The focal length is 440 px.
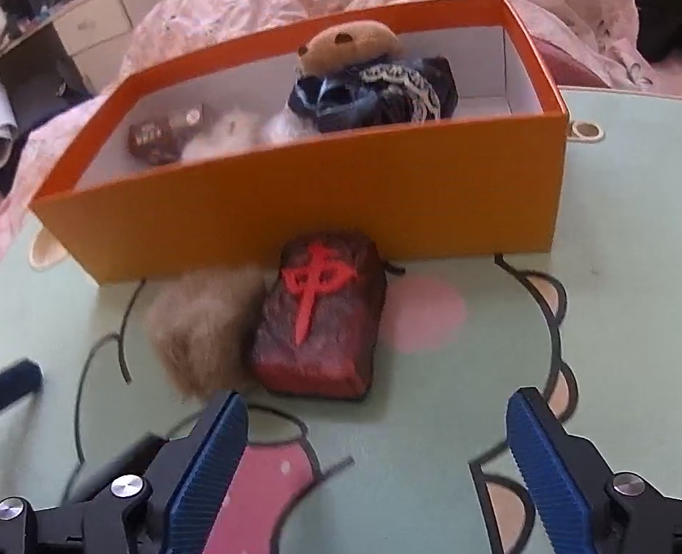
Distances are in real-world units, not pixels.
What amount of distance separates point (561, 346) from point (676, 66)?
2.588 ft

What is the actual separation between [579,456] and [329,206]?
0.116 m

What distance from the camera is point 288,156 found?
5.56 inches

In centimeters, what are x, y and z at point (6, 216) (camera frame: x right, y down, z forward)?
(-75.4, -13.5, 77.9)

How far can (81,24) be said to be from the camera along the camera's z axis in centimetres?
114.3

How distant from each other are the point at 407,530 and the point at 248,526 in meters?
0.054

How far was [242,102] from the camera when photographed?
260 millimetres

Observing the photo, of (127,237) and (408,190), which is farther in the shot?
(127,237)

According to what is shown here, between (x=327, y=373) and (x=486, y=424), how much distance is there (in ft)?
0.179

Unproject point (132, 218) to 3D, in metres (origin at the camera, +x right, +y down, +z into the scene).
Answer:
(-0.092, -0.025, 0.179)

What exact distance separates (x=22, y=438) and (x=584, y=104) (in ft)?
1.208

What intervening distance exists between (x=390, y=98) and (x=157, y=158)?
0.149 metres

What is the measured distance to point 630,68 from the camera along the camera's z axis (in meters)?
0.495

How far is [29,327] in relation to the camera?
0.747ft

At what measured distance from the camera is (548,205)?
0.485 feet

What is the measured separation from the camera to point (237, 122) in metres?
0.239

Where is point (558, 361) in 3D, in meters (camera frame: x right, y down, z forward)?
(0.076, 0.030, 0.140)

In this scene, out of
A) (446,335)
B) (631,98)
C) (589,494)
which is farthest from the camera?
(631,98)

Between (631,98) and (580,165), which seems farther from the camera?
(631,98)

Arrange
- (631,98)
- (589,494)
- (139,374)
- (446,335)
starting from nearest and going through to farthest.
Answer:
(589,494), (446,335), (139,374), (631,98)

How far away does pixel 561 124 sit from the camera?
0.391 ft

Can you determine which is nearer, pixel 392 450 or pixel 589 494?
pixel 589 494

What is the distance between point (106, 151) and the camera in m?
0.235
